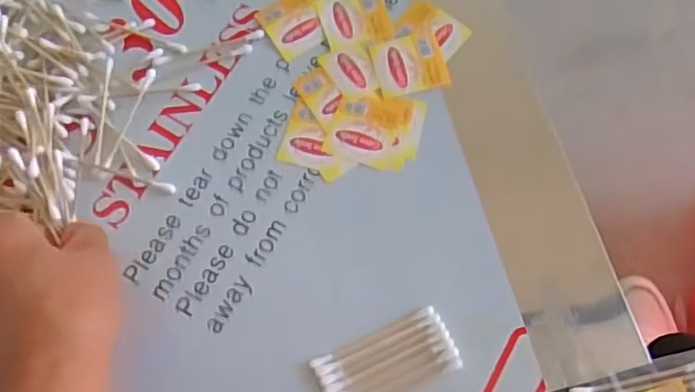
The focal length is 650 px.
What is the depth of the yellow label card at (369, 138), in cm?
39.5
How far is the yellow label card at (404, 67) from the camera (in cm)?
40.9
